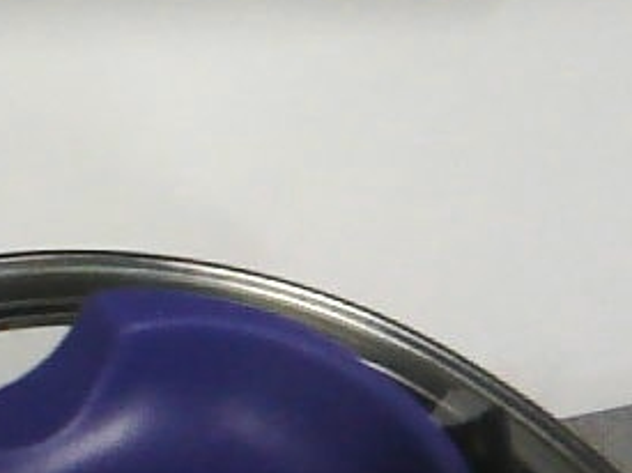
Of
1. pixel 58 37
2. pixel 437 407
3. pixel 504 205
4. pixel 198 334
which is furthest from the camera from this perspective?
pixel 504 205

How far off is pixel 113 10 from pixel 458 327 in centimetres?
24.9

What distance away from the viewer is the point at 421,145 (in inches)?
19.53

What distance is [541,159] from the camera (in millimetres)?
535

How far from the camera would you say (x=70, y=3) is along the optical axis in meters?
0.385

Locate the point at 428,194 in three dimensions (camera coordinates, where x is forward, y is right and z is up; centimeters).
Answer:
(51.2, 4.9, 1.9)

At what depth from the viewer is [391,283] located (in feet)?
1.721

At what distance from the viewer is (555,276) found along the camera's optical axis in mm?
580

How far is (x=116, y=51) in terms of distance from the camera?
0.402 m

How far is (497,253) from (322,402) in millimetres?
457

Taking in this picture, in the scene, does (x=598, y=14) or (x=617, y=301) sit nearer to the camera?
(x=598, y=14)

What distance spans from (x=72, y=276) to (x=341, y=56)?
0.273 m

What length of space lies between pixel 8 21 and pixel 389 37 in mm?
159

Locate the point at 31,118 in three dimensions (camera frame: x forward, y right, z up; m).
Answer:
(0.398, -0.102, 0.043)

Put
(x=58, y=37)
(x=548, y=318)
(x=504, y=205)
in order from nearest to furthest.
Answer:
(x=58, y=37)
(x=504, y=205)
(x=548, y=318)

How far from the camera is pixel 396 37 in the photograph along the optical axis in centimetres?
46.3

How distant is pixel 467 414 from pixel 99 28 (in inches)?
8.97

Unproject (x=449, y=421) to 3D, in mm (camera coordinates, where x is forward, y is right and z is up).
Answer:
(201, 22, -31)

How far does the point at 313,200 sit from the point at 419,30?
0.082 meters

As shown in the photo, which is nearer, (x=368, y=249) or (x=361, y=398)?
(x=361, y=398)

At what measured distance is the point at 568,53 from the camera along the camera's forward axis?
51.2 cm

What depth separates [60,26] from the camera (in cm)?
38.7

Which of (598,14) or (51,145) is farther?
(598,14)
